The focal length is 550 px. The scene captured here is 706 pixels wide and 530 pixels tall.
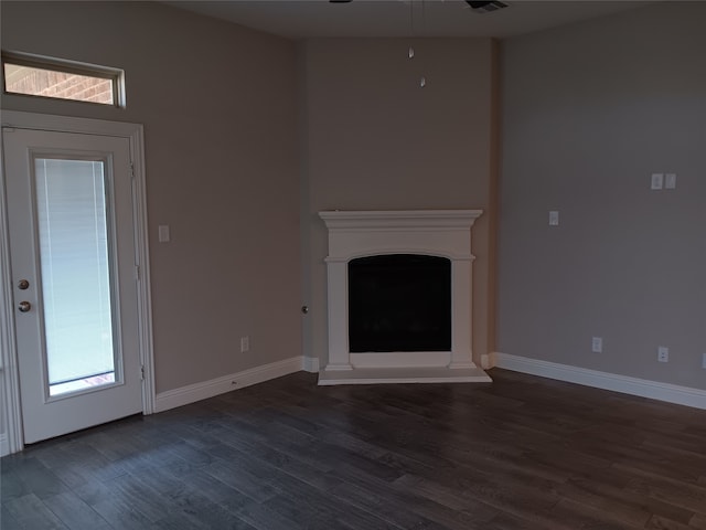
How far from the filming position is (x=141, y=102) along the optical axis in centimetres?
379

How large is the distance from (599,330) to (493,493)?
2.16 meters

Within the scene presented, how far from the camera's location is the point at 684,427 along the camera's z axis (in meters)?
3.59

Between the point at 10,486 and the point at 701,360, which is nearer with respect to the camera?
the point at 10,486

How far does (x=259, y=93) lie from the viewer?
4.55 meters

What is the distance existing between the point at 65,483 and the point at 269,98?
3198 millimetres

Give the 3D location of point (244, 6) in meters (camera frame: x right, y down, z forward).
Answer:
(-0.77, -1.84, 3.88)

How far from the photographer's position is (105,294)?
3678mm

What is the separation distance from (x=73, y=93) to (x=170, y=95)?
2.18 ft

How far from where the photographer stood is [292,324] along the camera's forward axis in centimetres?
495

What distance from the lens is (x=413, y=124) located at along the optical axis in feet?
15.6

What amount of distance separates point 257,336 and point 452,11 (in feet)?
9.78

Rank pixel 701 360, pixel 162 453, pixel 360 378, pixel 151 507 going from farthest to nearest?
pixel 360 378 → pixel 701 360 → pixel 162 453 → pixel 151 507

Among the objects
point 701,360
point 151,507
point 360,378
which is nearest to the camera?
point 151,507

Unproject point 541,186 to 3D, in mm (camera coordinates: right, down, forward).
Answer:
(1605, -673, 4660)

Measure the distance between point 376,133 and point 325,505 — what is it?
3141mm

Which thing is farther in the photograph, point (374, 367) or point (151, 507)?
point (374, 367)

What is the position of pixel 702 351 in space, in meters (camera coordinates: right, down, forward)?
(2.50, 0.62, 3.91)

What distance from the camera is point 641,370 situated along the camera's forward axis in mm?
4211

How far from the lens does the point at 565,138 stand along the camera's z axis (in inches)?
177

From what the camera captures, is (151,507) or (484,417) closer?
(151,507)

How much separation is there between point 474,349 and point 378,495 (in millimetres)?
2396

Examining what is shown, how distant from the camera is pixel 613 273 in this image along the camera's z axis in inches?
170
